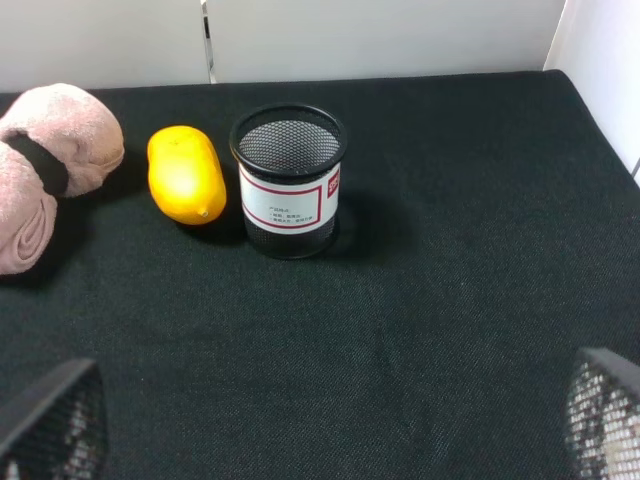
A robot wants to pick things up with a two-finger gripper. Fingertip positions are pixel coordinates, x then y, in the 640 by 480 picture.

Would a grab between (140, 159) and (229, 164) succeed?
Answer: Yes

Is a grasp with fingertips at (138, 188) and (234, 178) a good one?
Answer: No

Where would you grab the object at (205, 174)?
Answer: [[146, 208], [223, 158]]

